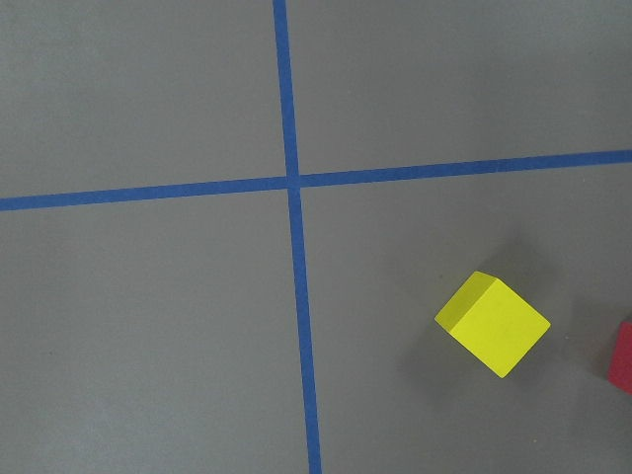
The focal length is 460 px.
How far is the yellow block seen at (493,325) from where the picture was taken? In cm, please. 31.5 centimeters.
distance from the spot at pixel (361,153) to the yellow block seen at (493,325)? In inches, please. 6.3 inches.
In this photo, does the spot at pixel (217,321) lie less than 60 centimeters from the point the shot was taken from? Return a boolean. True
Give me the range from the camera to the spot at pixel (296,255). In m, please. 0.366 meters.
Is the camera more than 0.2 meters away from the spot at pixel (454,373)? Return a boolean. True
